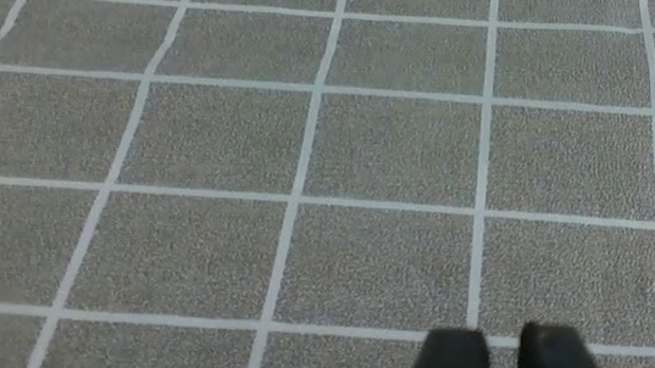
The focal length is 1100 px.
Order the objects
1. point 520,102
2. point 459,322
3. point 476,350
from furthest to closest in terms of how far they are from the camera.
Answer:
point 520,102, point 459,322, point 476,350

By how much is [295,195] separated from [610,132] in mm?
89

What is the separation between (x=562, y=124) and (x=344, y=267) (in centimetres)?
7.8

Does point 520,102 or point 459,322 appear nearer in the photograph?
point 459,322

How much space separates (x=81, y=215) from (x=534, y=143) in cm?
12.0

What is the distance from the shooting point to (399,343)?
256 millimetres

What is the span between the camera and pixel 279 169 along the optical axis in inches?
11.66

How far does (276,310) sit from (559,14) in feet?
0.458

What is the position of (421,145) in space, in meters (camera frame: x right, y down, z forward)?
(0.026, -0.010, 0.300)

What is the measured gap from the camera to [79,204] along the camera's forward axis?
0.954 ft

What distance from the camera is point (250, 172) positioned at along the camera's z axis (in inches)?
11.65

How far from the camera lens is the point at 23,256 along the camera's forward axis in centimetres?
27.9

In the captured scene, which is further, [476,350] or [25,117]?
[25,117]

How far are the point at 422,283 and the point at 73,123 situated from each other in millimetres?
109

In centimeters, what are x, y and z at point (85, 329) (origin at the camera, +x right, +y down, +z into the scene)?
(-5.5, 3.3, 26.4)

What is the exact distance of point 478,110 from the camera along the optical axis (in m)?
0.309

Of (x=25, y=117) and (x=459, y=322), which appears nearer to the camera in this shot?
(x=459, y=322)

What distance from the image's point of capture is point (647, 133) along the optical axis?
30.0cm

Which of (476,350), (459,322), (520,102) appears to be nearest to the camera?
(476,350)

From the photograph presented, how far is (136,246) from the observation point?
28.0 cm

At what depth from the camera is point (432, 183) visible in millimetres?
290

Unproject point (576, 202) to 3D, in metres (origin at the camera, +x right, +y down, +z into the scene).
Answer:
(0.065, 0.005, 0.284)

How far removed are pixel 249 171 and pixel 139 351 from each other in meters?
0.059
